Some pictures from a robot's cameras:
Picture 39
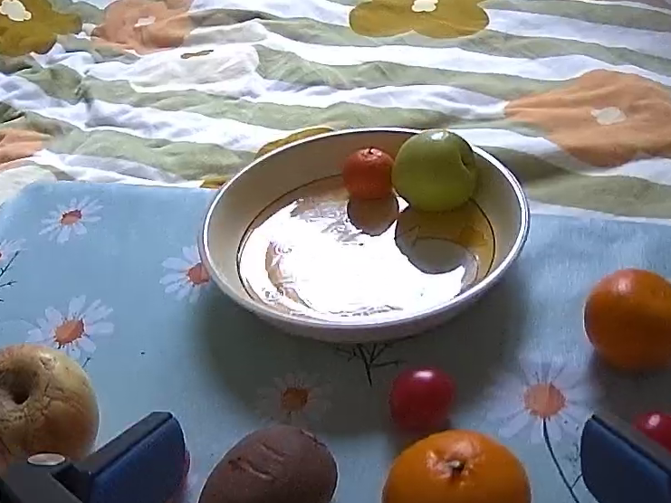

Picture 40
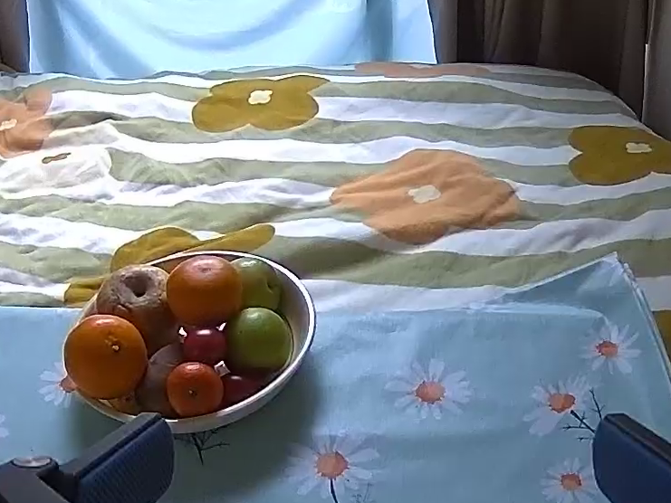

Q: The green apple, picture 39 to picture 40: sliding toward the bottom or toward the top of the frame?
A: Toward the bottom.
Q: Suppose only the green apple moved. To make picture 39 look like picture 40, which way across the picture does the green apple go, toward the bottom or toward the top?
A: Toward the bottom.
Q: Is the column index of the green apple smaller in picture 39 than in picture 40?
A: No.
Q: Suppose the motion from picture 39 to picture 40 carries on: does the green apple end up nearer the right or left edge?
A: Left.
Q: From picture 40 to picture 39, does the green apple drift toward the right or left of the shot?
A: Right.
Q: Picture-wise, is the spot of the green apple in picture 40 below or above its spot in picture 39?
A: Below.
